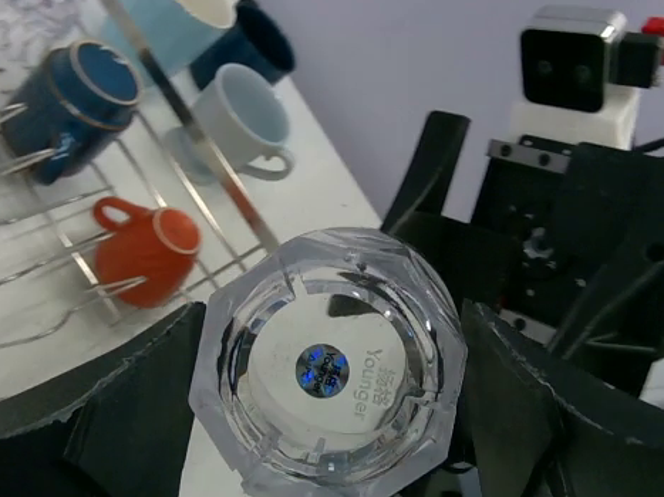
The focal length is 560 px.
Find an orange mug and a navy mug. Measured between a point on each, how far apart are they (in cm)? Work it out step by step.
Orange mug: pixel (154, 247), depth ≈ 36.3 cm
Navy mug: pixel (81, 95), depth ≈ 34.0 cm
Gap across the image ≈ 10.1 cm
Depth gap = 36.3 - 34.0 = 2.3 cm
Total distance = sqrt(gap across the image^2 + depth gap^2) = sqrt(10.1^2 + 2.3^2) = 10.4 cm
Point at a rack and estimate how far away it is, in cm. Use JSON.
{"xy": [4, 306], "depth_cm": 34.2}
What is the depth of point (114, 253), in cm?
37.1
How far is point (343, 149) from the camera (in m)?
0.85
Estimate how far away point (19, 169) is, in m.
0.36
